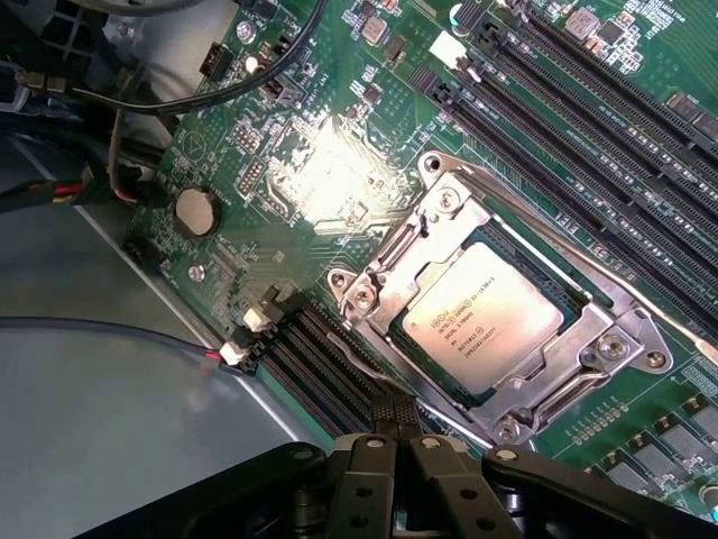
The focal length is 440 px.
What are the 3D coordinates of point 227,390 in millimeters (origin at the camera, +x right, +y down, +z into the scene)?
(-54, 48, 183)

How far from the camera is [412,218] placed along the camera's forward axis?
150 mm

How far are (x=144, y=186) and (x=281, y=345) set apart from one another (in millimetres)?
88

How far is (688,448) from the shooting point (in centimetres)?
13.1

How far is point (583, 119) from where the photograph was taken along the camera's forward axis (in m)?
0.13

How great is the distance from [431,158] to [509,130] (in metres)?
0.03

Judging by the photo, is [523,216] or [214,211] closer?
[523,216]

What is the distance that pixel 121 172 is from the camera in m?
0.17

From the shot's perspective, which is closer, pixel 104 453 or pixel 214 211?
pixel 104 453

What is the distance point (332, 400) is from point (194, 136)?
0.12m

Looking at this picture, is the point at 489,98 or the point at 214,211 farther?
the point at 214,211

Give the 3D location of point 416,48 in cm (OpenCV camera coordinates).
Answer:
(1.9, -7.4, 14.3)

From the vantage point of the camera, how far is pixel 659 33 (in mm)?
119

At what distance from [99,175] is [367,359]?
0.12 meters

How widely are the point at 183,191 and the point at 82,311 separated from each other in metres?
0.06

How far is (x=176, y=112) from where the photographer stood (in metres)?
0.15

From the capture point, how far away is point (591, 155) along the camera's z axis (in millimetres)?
129

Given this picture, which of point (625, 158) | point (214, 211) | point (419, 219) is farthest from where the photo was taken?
point (214, 211)

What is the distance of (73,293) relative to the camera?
0.17 meters

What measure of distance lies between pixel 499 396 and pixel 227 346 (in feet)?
0.34

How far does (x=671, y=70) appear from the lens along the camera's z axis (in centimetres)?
12.0

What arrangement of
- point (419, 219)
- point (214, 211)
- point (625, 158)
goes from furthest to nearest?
point (214, 211) → point (419, 219) → point (625, 158)

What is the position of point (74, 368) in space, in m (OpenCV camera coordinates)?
(-0.097, 0.032, 0.149)
